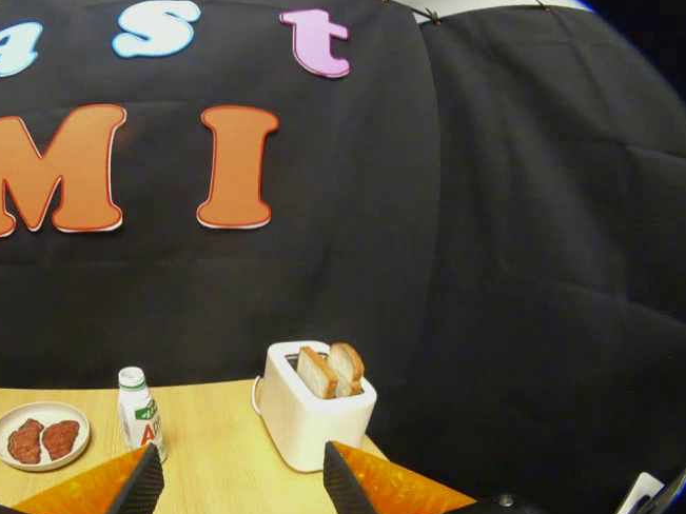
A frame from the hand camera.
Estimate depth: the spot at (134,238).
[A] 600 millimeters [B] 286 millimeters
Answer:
A
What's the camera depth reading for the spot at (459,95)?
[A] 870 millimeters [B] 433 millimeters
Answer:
A
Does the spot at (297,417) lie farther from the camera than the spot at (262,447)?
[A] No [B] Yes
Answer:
A
